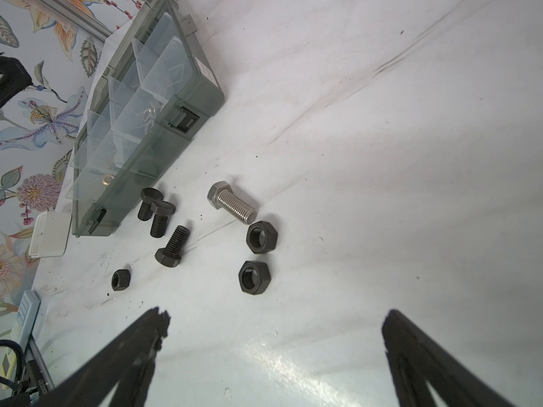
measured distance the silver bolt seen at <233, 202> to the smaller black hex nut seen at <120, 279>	21.4cm
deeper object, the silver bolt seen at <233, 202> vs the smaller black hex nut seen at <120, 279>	The smaller black hex nut
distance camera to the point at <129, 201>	32.6cm
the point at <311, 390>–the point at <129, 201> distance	30.9cm
